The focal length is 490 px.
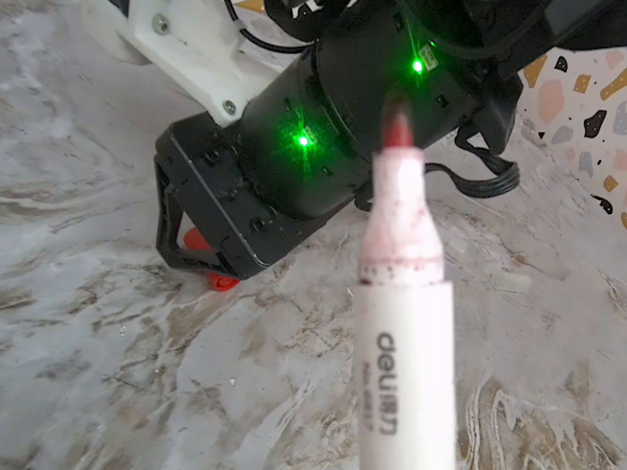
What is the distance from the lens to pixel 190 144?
9.04 inches

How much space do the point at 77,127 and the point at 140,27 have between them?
0.491ft

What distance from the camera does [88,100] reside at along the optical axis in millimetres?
404

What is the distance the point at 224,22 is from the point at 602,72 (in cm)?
68.2

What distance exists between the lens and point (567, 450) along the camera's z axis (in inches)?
11.98

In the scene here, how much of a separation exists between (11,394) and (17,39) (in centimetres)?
27.6

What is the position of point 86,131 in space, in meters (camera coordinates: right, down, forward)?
(-0.141, -0.058, 0.379)

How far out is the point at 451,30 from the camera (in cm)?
17.2

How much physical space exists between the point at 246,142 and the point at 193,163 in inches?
1.00

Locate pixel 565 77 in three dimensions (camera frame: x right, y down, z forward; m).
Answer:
(0.408, -0.238, 0.779)

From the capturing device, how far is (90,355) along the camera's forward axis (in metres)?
0.260

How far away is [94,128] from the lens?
38.4cm

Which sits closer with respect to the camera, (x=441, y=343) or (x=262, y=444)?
(x=441, y=343)

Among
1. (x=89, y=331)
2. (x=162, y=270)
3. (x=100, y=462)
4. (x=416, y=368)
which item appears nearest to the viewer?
(x=416, y=368)

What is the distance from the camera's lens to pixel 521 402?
324 mm

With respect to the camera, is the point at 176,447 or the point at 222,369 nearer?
the point at 176,447

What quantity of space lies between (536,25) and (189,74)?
153 mm

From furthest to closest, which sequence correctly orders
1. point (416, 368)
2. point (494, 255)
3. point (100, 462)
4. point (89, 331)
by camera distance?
point (494, 255) > point (89, 331) > point (100, 462) > point (416, 368)

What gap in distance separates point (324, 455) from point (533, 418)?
165 mm

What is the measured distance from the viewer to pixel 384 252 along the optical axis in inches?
2.50

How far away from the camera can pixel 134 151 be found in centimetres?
38.1

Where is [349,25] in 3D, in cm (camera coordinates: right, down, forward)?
(1.6, -6.9, 19.7)

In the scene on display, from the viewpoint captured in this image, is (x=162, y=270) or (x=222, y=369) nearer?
(x=222, y=369)
